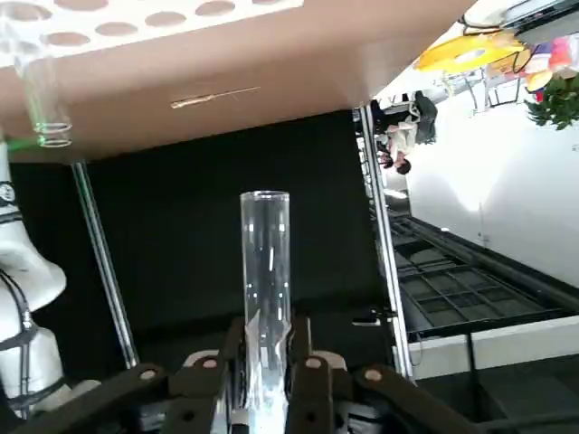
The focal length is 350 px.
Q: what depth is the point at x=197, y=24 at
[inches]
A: 8.2 inches
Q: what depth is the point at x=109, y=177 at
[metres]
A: 1.411 metres
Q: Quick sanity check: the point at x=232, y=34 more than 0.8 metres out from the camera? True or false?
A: false
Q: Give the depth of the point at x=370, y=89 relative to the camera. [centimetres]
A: 105.1 centimetres
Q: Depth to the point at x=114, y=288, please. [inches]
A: 57.8 inches
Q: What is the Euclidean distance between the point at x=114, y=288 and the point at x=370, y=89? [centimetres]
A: 126.6 centimetres
